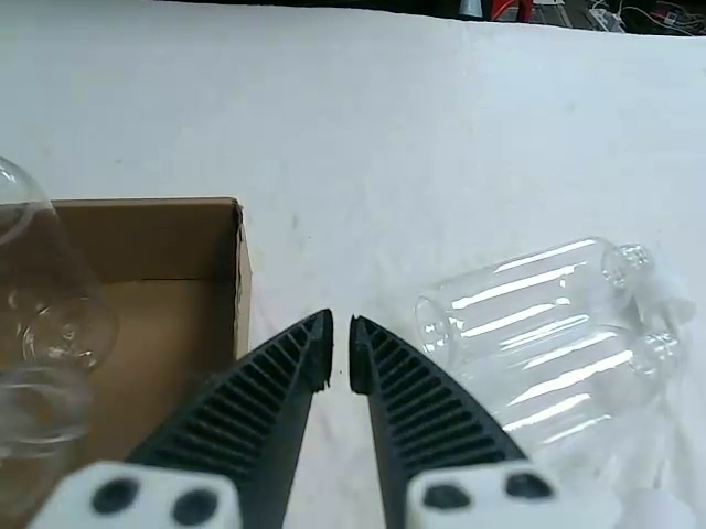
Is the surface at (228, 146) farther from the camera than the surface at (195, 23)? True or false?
False

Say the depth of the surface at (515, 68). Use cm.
Approximately 37.2 cm.

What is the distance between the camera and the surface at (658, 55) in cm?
It's about 39.8 cm away.

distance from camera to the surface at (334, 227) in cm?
Depth: 27.1 cm.

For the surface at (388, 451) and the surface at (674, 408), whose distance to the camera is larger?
The surface at (674, 408).

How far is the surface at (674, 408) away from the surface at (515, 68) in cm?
Looks like 26.0 cm.

